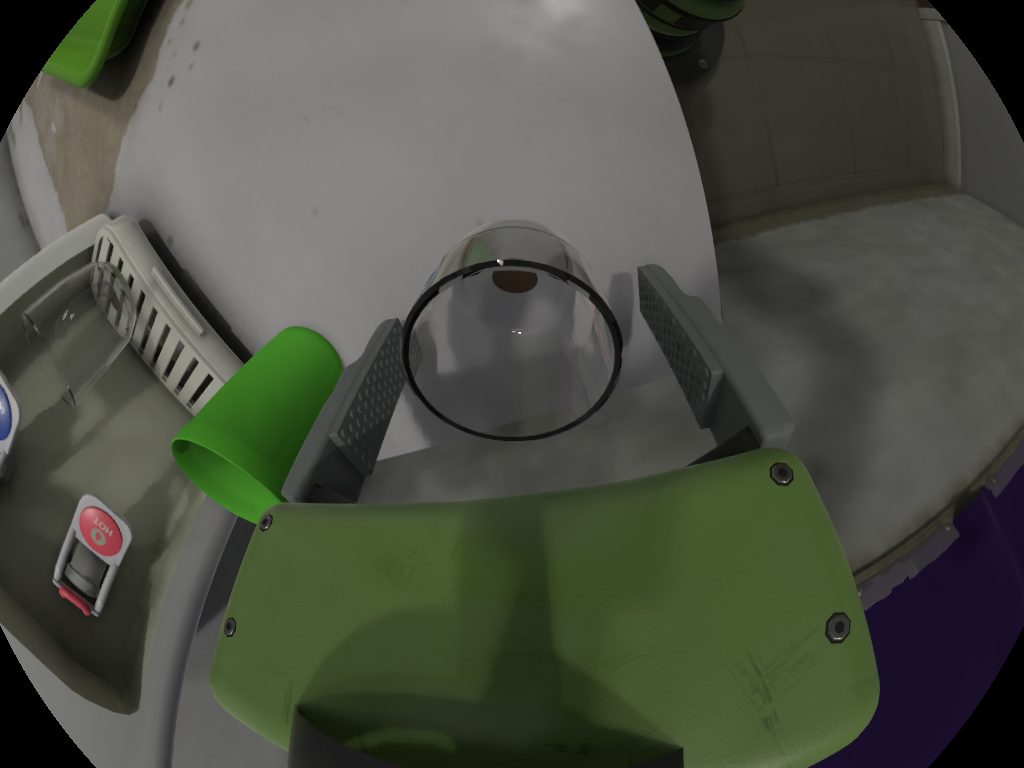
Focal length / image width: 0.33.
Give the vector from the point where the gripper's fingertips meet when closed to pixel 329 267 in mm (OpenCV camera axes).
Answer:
(-102, -33, 18)

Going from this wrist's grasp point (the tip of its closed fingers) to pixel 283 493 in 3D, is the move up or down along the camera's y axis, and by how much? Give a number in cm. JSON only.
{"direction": "down", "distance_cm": 6.2}

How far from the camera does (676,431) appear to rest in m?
0.423

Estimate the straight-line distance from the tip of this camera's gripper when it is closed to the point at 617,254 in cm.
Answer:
6.2

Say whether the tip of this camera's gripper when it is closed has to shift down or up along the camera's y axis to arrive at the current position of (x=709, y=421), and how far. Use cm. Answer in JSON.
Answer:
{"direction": "down", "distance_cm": 4.1}

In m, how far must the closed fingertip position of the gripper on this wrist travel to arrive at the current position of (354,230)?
0.095

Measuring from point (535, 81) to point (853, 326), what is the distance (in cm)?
63.0

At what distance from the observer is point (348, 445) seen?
0.097 metres

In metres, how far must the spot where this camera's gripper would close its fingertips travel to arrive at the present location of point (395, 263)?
0.072

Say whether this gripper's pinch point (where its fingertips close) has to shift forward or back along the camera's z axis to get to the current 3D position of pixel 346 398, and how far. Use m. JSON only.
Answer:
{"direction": "back", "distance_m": 0.037}

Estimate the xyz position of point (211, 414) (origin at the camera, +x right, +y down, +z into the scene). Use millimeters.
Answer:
(-137, 14, 112)

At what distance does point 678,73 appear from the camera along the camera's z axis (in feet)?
1.634

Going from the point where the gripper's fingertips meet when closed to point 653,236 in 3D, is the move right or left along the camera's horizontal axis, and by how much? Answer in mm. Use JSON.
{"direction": "right", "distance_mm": 67}

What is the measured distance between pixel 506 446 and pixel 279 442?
1.409ft

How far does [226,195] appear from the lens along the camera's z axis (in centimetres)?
12.5

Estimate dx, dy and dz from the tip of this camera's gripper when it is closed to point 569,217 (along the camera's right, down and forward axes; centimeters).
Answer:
(2.4, -4.7, 0.2)

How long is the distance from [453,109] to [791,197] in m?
1.145

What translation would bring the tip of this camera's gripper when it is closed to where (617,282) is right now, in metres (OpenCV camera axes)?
(0.052, -0.022, 0.023)

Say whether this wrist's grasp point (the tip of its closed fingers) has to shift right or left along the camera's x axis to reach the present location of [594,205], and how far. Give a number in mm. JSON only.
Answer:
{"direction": "right", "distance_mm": 36}

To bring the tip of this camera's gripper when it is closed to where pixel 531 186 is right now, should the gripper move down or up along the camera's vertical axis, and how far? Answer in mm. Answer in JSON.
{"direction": "up", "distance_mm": 58}
